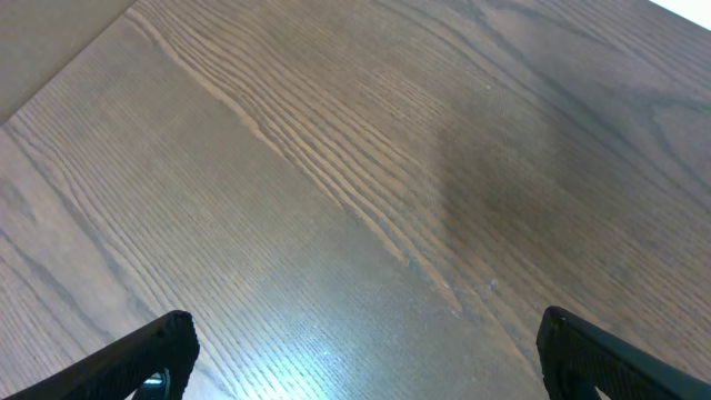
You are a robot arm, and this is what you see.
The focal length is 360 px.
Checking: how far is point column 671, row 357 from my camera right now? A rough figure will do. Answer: Roughly 27 cm
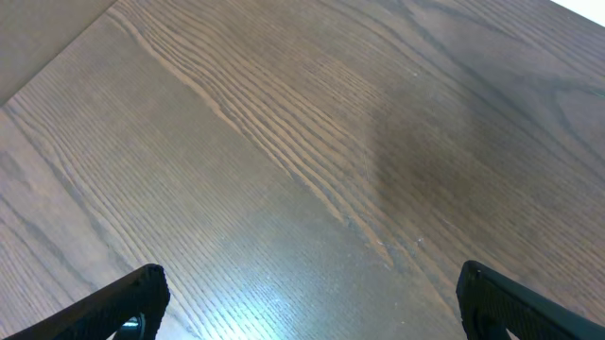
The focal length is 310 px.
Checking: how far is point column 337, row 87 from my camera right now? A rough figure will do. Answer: Roughly 36 cm
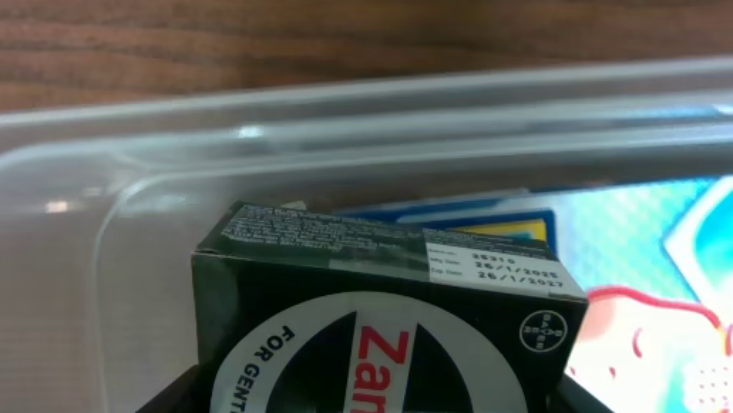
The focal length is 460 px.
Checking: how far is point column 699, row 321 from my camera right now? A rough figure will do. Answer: Roughly 12 cm
